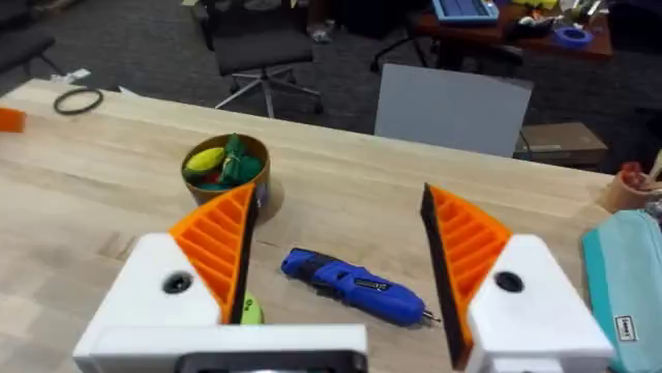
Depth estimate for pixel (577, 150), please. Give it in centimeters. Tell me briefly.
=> Pixel (577, 150) sits 202.0 cm from the camera.
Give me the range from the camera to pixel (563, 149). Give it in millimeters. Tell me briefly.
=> Pixel (563, 149) sits 2024 mm from the camera.
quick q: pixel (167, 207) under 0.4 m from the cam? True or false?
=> False.
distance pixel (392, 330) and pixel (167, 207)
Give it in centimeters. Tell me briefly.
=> The vector from pixel (392, 330) to pixel (167, 207) has a length of 49.8 cm.
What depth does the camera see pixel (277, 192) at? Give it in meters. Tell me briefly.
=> The distance from the camera to pixel (277, 192) is 0.781 m.
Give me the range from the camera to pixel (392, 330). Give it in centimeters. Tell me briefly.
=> The range from the camera to pixel (392, 330) is 54.9 cm.
